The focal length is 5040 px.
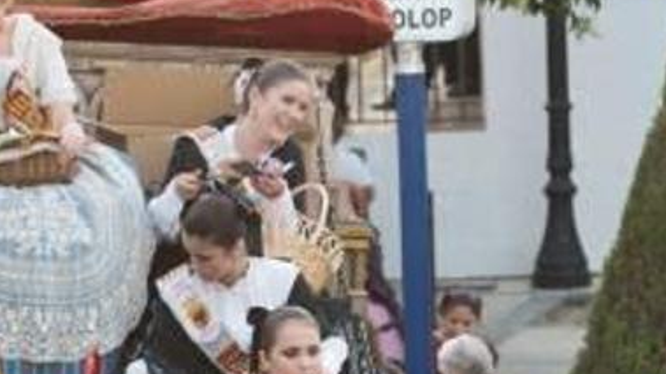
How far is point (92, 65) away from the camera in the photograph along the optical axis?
55.9 feet

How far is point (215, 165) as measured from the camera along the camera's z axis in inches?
632

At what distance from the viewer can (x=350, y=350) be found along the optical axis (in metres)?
15.5

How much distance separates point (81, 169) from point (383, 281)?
6.07m

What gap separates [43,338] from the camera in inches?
628

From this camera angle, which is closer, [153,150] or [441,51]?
[153,150]

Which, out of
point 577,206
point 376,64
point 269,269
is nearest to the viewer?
point 269,269

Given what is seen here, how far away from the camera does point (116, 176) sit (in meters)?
16.1

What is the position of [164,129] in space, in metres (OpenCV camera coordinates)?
(-0.57, -0.19, 16.89)

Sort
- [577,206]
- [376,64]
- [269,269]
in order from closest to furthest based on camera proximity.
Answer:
[269,269], [376,64], [577,206]

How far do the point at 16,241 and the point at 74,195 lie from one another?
0.24 meters

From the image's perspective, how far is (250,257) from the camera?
1561 cm

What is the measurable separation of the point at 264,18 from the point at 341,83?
9712mm

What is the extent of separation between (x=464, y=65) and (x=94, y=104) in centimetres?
2008

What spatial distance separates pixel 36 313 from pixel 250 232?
0.74 meters

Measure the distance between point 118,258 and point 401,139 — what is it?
3.68 metres

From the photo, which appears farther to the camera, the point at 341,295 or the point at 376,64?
the point at 376,64

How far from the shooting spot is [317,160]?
1694cm

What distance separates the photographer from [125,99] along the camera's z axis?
55.8 feet

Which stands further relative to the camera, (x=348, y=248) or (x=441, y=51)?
(x=441, y=51)

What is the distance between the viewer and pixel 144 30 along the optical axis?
17.0 m

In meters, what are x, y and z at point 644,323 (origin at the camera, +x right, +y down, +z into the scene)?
(1.31, 0.58, 21.16)

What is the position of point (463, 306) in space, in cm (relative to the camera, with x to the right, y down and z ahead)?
(56, 51, 2166)
